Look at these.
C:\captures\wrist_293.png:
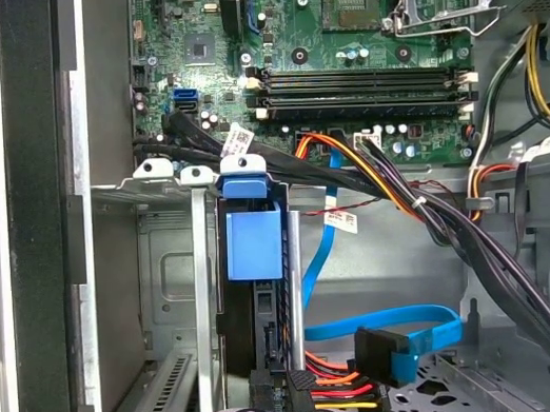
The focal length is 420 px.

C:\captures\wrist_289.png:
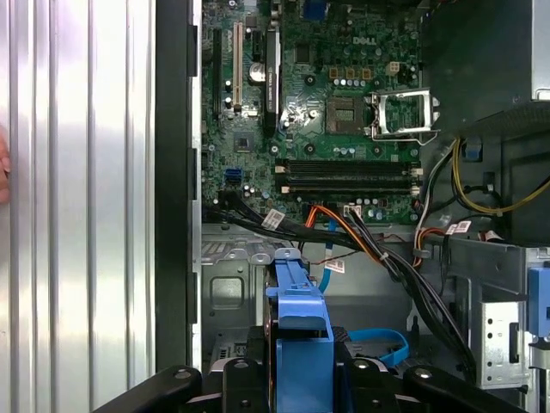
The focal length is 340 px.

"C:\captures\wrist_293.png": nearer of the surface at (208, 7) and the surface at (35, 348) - The surface at (35, 348)
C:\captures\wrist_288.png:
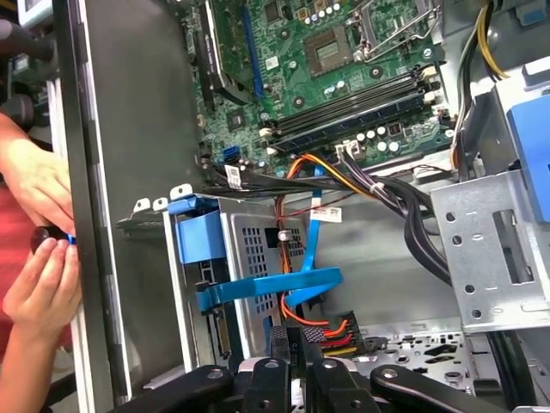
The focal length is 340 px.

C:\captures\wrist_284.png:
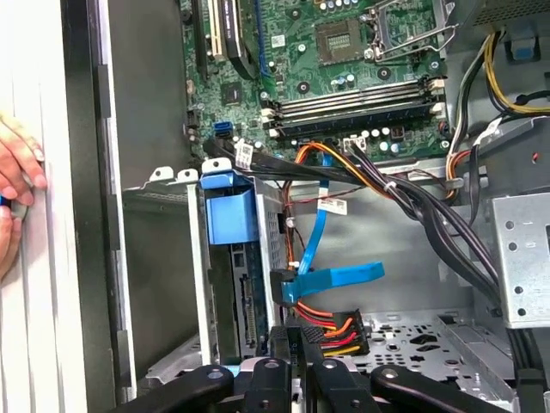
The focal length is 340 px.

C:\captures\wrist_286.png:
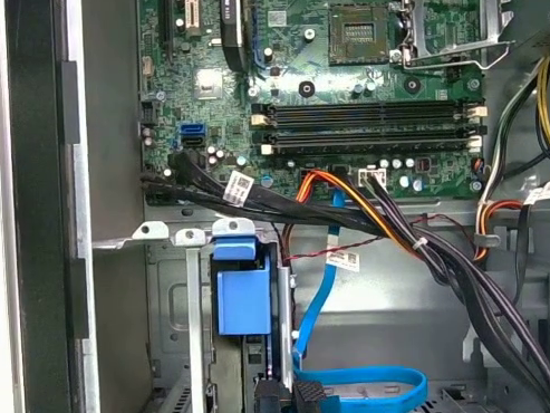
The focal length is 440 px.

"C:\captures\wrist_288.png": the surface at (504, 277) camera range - 13.4 cm
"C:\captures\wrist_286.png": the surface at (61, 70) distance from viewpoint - 17.0 cm
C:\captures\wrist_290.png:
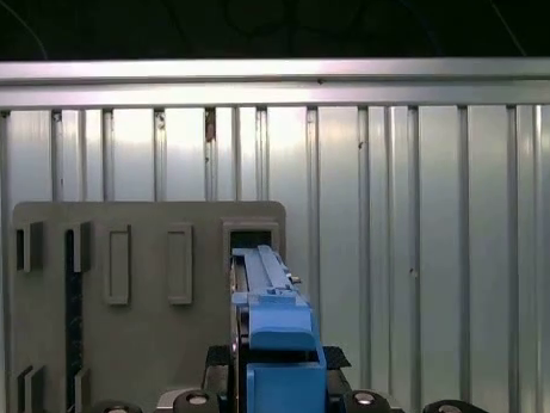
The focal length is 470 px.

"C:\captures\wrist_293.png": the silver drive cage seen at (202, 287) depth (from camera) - 16.2 cm
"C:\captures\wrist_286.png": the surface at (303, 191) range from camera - 28.4 cm
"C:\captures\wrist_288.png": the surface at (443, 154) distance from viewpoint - 28.3 cm
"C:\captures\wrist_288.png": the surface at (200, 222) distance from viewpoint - 20.6 cm
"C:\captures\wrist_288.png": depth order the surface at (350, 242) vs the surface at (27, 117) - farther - The surface at (27, 117)
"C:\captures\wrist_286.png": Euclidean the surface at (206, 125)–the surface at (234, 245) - 16.8 cm
